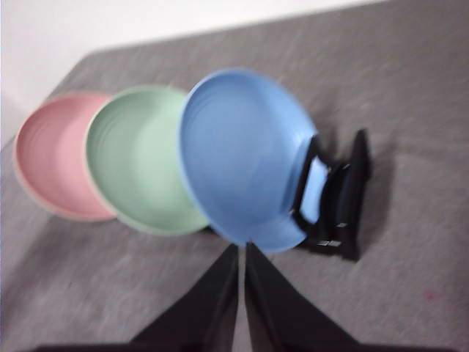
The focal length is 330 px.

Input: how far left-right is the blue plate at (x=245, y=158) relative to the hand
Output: That's 0.6 cm right.
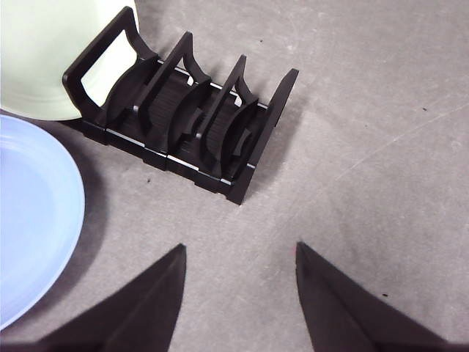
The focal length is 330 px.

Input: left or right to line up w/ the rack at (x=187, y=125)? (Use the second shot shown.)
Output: Left, I think.
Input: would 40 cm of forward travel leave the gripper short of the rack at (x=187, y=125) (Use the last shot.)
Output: Nope.
